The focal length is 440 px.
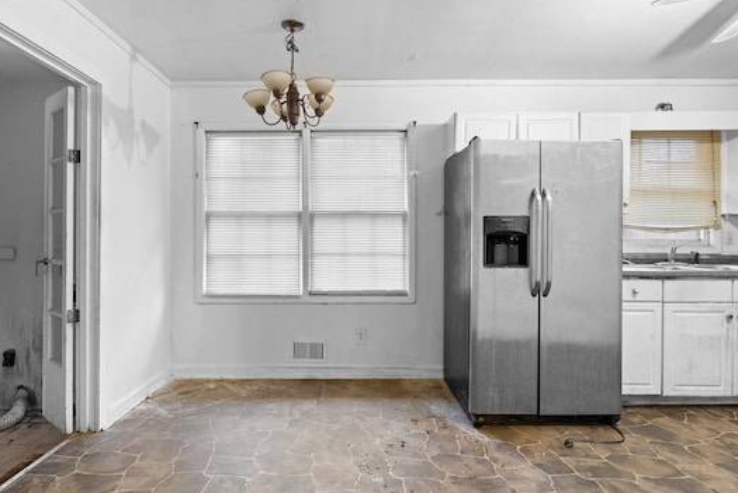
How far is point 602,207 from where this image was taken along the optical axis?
9.73ft

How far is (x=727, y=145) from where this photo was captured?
385 centimetres

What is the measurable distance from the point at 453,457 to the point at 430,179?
2.26 metres

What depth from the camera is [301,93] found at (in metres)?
3.87

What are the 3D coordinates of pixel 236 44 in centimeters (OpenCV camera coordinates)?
(-94, -143, 309)

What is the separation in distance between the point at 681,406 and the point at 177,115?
15.3ft

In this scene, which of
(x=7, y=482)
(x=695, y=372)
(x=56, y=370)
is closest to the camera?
(x=7, y=482)

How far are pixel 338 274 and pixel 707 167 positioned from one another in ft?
10.8

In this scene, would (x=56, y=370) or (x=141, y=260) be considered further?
(x=141, y=260)

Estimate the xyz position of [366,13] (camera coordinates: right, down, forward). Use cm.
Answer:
(-2, -142, 270)

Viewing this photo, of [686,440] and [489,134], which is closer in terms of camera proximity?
[686,440]

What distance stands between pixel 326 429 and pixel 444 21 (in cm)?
274

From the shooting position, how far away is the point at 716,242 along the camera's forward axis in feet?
12.9

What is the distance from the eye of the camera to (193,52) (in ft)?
10.6

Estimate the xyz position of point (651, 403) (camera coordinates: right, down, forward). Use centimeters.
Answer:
(209, 117, 337)

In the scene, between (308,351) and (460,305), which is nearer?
(460,305)

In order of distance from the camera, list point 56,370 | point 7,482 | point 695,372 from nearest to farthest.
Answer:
point 7,482 → point 56,370 → point 695,372

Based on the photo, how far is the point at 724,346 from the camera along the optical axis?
3.31 meters

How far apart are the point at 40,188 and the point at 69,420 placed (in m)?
1.85

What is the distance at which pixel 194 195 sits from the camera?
12.7ft

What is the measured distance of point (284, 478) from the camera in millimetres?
2305

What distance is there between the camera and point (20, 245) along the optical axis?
339 centimetres

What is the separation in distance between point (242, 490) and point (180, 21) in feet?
9.13
